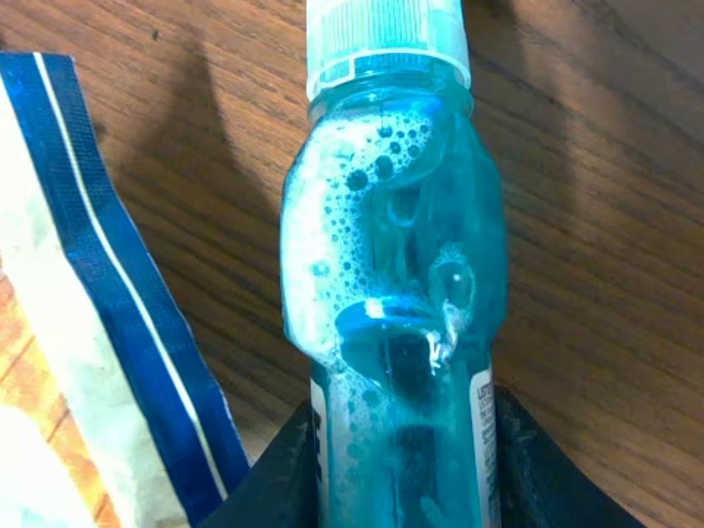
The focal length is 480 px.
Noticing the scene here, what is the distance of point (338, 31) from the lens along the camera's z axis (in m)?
0.09

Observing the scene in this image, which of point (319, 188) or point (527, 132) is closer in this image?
point (319, 188)

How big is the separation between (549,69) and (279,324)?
9.9 centimetres

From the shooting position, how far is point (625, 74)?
11.9cm

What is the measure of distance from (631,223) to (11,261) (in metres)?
0.14

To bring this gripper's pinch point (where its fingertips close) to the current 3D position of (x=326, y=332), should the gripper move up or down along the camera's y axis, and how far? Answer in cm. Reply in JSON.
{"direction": "up", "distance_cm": 2.4}

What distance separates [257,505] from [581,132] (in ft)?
0.37

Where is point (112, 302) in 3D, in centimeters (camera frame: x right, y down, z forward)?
(-4.2, 0.7, 8.7)

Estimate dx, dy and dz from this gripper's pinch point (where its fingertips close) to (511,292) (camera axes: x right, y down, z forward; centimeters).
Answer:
(3.4, -2.7, 2.6)

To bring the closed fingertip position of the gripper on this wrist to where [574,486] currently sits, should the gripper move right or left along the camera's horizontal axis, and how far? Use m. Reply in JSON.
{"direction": "right", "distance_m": 0.021}

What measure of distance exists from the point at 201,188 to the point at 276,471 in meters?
0.09

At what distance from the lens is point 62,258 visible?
86 mm

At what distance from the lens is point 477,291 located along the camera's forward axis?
7.7 cm

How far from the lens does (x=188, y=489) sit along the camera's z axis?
3.27 inches

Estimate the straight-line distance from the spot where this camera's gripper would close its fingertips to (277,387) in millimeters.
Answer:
43

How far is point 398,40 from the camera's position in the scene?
0.08 meters

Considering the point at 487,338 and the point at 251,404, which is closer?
the point at 487,338

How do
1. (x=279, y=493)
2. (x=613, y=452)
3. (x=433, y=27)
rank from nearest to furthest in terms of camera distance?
(x=279, y=493)
(x=433, y=27)
(x=613, y=452)

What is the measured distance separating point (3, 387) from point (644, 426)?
0.451ft

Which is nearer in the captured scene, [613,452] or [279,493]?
[279,493]

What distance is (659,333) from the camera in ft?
0.38

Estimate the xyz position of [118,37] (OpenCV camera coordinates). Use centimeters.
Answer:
(-6.5, -6.3, 13.8)

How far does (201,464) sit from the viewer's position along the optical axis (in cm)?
8.6

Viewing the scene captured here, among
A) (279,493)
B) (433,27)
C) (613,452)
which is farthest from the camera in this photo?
(613,452)

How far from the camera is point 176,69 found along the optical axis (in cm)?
13.5

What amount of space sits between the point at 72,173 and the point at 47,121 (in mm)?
11

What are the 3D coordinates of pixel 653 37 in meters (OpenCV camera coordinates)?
(0.080, -0.060, 0.118)
